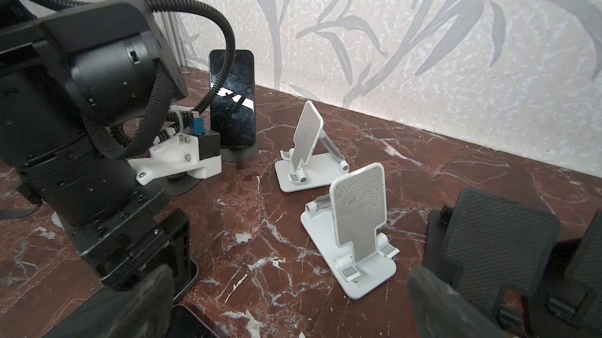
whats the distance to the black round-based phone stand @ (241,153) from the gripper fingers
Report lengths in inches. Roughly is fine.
That's about 13 inches.

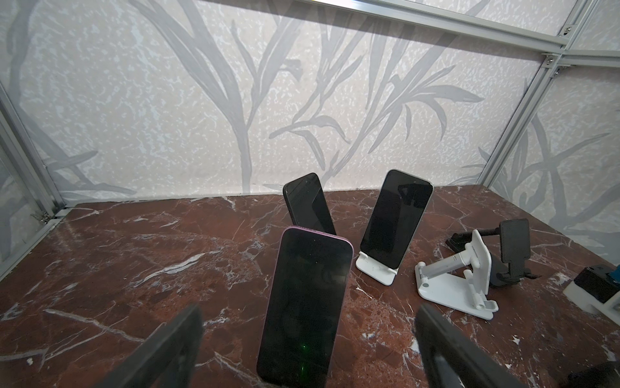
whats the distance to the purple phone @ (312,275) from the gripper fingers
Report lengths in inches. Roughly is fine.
That's about 5 inches.

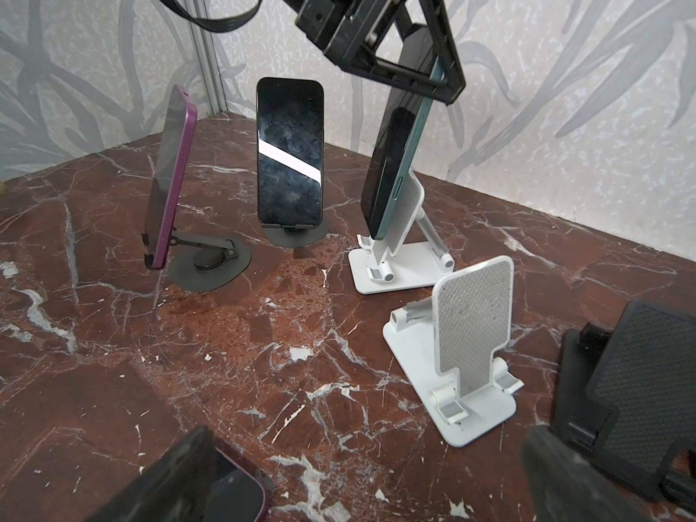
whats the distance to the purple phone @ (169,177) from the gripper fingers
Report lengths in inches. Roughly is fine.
That's about 10 inches.

